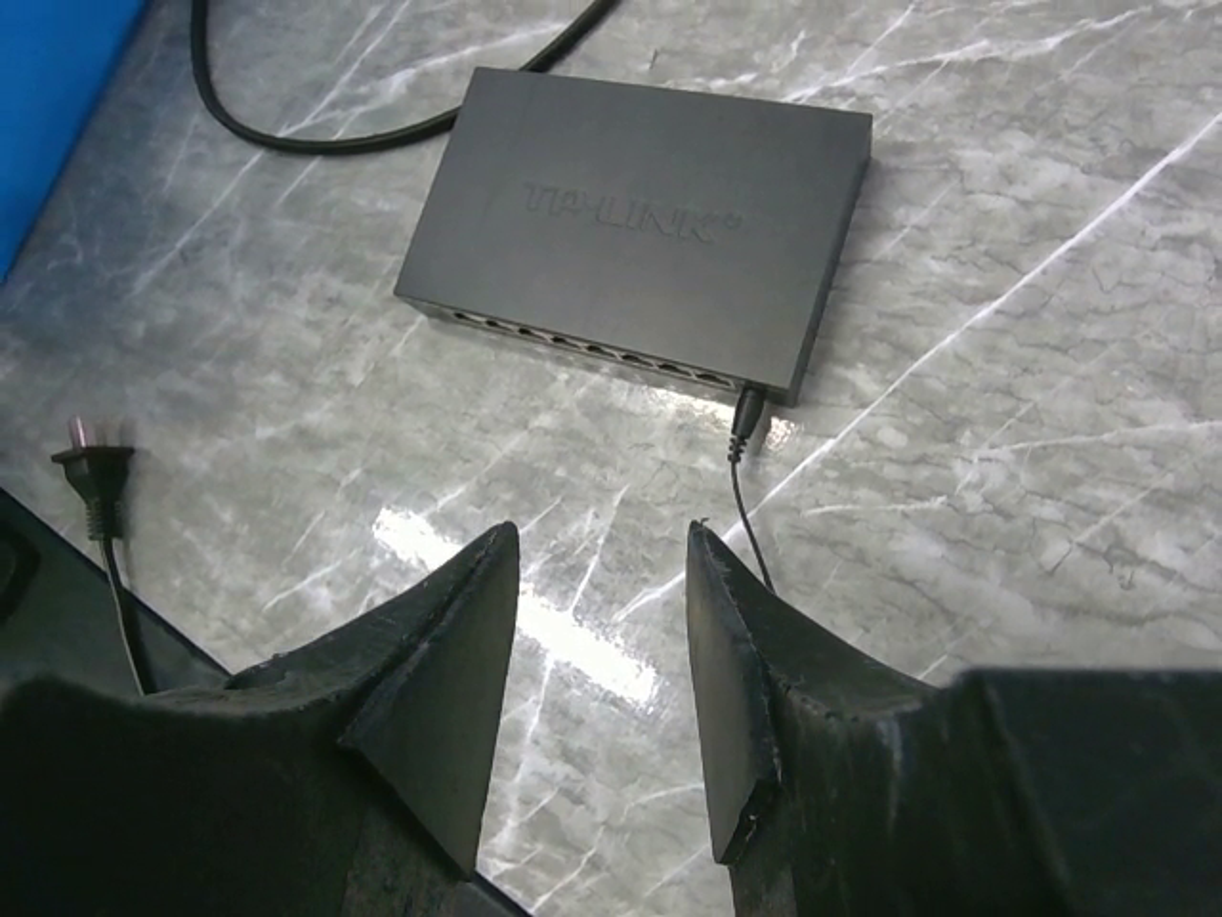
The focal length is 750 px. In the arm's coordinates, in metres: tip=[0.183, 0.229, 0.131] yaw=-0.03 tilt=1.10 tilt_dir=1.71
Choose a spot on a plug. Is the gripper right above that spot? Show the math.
Plug: pixel (96, 467)
Going straight down, the gripper lands at: (720, 574)
Offset right in the picture ≈ -0.275 m
Offset up in the picture ≈ 0.048 m
Picture right, in the arm's axes = (cos(yaw), sin(yaw)) = (cos(-0.03), sin(-0.03)) = (1.000, -0.030)
Picture up, in the arm's axes = (-sin(yaw), cos(yaw)) = (0.030, 1.000)
Move = offset right × picture right + offset up × picture up = -0.275 × (1.000, -0.030) + 0.048 × (0.030, 1.000) = (-0.274, 0.056) m
New position = tip + move = (0.183, 0.229) + (-0.274, 0.056) = (-0.091, 0.285) m
Distance to move = √((-0.274)² + 0.056²) = 0.280 m
Lined up (within 0.02 m)? 0.280 ≥ 0.02, so no
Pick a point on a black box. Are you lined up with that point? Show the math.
Black box: pixel (646, 228)
Going straight down, the gripper lands at: (720, 574)
Offset right in the picture ≈ -0.019 m
Offset up in the picture ≈ 0.120 m
Picture right, in the arm's axes = (cos(yaw), sin(yaw)) = (cos(-0.03), sin(-0.03)) = (1.000, -0.030)
Picture up, in the arm's axes = (-sin(yaw), cos(yaw)) = (0.030, 1.000)
Move = offset right × picture right + offset up × picture up = -0.019 × (1.000, -0.030) + 0.120 × (0.030, 1.000) = (-0.015, 0.121) m
New position = tip + move = (0.183, 0.229) + (-0.015, 0.121) = (0.168, 0.350) m
Distance to move = √((-0.015)² + 0.121²) = 0.122 m
Lined up (within 0.02 m)? 0.122 ≥ 0.02, so no
